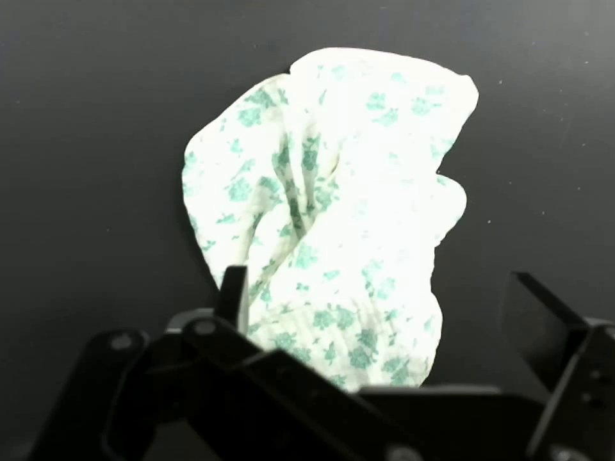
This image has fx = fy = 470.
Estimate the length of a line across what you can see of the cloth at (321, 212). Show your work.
Physical size ≈ 17.0 cm
Edge pixels: (182, 185), (443, 236)
Size in pixels = sqrt((443 - 182)^2 + (236 - 185)^2) = 266 px
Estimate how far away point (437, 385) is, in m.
0.353
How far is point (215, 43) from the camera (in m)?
0.260
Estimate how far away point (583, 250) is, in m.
0.363
